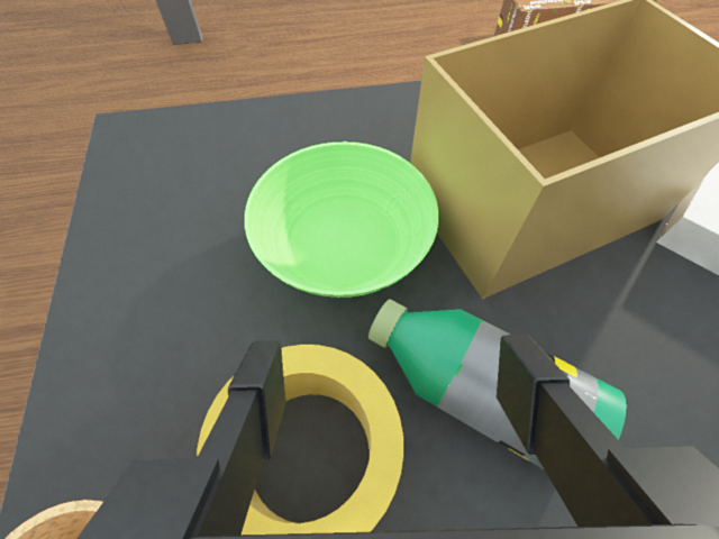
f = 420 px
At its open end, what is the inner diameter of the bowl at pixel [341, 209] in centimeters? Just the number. 14
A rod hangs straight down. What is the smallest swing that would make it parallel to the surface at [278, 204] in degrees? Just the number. 35
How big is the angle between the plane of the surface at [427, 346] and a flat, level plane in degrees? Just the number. 39
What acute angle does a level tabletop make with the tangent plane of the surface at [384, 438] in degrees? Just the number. 0
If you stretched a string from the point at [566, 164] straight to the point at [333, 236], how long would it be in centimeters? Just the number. 23
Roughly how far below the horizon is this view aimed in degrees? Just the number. 59
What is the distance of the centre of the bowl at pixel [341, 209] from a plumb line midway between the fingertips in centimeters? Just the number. 16
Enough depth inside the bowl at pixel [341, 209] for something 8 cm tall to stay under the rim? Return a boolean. False
